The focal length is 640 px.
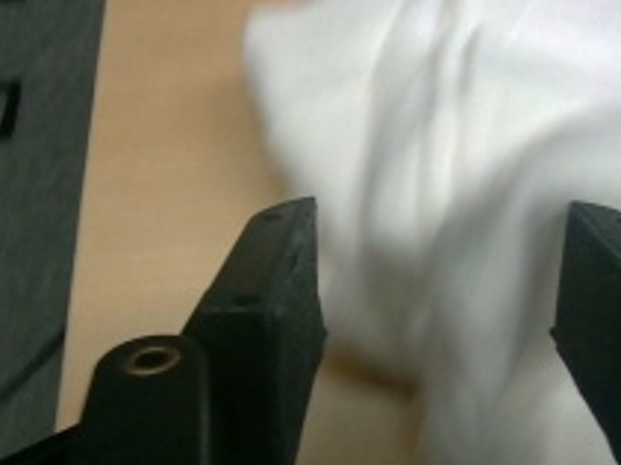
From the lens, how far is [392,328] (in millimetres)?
161

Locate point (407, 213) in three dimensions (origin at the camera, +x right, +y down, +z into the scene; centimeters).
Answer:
(2.5, -0.5, 16.0)

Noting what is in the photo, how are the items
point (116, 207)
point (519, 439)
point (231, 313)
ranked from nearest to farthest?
point (231, 313) → point (519, 439) → point (116, 207)

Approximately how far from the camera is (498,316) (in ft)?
0.44

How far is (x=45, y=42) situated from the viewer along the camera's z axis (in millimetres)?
1135

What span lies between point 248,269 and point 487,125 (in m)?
0.11

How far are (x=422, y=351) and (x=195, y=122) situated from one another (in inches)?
4.38

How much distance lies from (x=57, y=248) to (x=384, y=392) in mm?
842

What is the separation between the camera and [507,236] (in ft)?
0.47

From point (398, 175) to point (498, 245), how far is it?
0.04 m

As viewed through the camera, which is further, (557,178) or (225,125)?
(225,125)

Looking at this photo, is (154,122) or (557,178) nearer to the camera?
(557,178)

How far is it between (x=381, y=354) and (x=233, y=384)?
0.297ft

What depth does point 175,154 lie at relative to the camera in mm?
211

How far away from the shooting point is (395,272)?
16.0 centimetres

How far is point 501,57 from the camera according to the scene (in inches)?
7.29

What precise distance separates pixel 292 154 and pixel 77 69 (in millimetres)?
1012

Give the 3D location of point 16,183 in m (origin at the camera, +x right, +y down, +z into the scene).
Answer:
(-0.426, -0.071, 0.988)

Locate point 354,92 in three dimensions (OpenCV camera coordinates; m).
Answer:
(0.014, -0.041, 0.188)

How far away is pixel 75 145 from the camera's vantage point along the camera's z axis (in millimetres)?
1012

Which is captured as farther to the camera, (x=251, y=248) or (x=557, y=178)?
(x=557, y=178)

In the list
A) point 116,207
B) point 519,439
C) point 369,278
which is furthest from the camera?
point 116,207

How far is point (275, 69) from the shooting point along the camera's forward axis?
0.20 m
